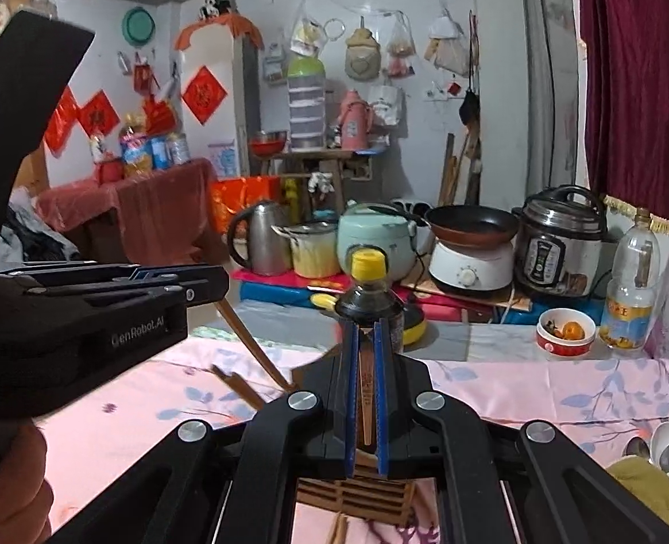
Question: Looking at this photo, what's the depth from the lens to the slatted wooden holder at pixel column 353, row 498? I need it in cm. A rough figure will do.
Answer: 31

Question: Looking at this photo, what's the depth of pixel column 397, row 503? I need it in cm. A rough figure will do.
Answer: 30

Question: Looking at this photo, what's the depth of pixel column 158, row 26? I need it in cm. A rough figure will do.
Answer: 228

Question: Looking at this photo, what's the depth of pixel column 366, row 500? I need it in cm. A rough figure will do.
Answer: 30

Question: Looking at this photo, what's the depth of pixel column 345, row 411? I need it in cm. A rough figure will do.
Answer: 8

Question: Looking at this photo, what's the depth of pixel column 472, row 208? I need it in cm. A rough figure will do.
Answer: 93

